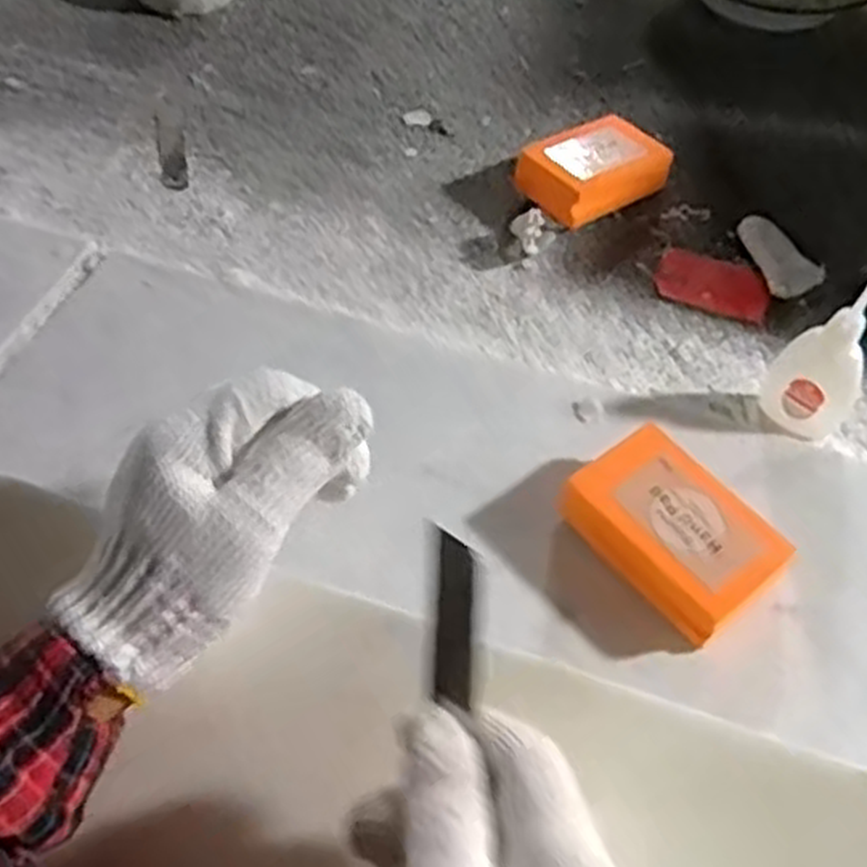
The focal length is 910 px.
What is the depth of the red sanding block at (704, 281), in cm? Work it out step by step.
Edge pixels: (653, 268), (770, 300)
Physical size: about 7.7 cm
Size in the image = sqrt((770 - 653)^2 + (300 - 268)^2) = 121 px
Distance = focal length * physical size / size in the image = 910 * 7.7 / 121 = 57.9 cm
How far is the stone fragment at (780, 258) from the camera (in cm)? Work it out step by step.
Edge pixels: (737, 225), (811, 292)
Physical size: about 6.4 cm
Size in the image = sqrt((811 - 737)^2 + (292 - 225)^2) = 100 px
Distance = focal length * physical size / size in the image = 910 * 6.4 / 100 = 58.2 cm
